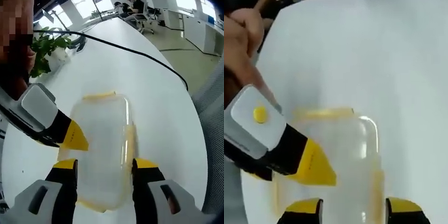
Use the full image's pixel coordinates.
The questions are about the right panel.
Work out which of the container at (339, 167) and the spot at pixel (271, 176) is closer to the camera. the spot at pixel (271, 176)
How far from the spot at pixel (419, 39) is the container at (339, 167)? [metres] about 0.290 metres
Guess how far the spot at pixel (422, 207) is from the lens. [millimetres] about 141 millimetres
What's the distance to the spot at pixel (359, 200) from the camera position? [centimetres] about 16.8 centimetres
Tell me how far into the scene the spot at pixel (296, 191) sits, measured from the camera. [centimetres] about 19.4 centimetres
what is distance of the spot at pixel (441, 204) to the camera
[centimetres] about 13.3 centimetres
